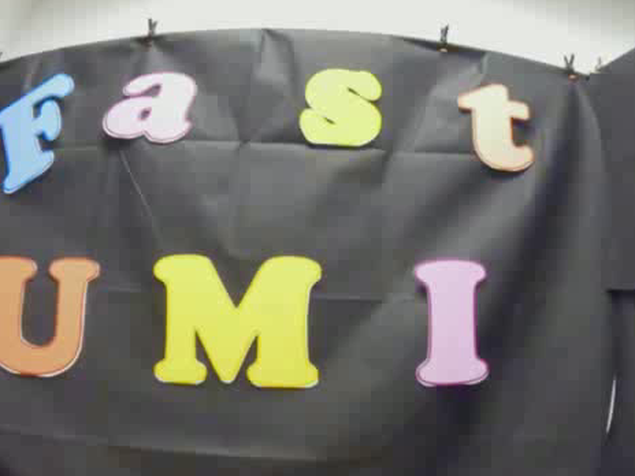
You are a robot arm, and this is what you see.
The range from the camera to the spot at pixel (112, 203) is 89.0 cm.
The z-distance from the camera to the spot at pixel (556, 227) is 92.8 cm.
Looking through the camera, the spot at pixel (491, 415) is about 84.2 cm away.
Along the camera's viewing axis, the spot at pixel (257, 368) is 82.9 cm out.
